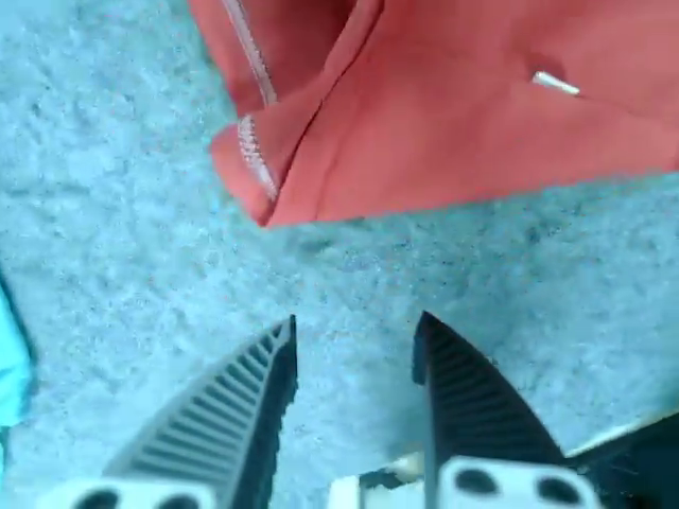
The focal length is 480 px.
camera depth of point <16, 195>:
0.18 m.
depth reading for point <405, 124>:
0.17 m.
Euclidean point <358, 367>–point <89, 62>:
0.16 m.
point <358, 367> distance from viewpoint:
0.22 m.
depth at point <89, 62>:
0.16 m.
